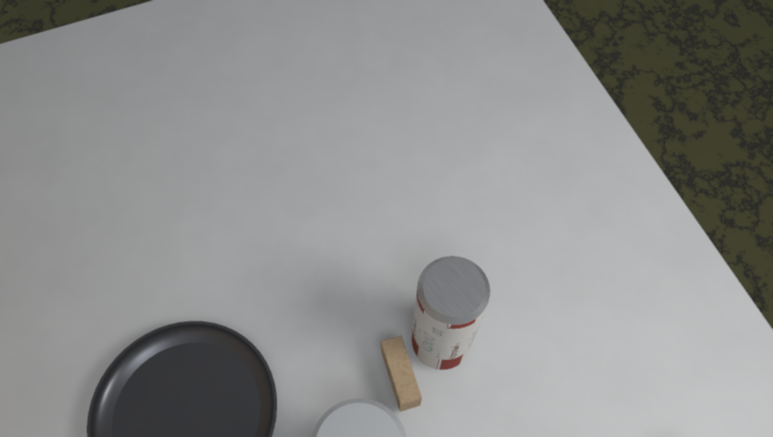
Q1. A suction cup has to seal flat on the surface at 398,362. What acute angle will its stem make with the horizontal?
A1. 90 deg

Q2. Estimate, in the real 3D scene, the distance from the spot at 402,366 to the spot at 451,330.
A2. 9.2cm

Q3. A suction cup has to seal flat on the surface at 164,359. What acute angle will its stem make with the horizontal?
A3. 90 deg

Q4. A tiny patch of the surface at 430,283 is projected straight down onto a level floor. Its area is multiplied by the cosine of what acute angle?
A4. 0 deg

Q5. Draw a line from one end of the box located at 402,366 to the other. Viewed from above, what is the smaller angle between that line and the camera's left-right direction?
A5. 73 deg

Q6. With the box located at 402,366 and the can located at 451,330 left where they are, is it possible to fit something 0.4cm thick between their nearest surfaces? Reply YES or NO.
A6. YES

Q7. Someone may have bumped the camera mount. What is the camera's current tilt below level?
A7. 63 deg

